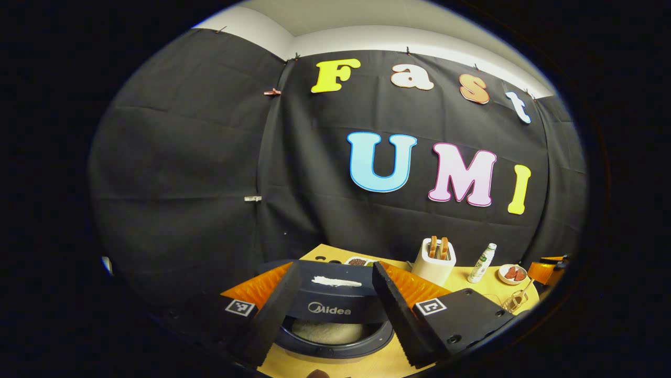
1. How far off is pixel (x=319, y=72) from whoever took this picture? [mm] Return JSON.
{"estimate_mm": 795}
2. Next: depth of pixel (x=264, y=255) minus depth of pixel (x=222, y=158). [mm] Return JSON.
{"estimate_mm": 271}
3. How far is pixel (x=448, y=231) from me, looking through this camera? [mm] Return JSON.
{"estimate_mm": 656}
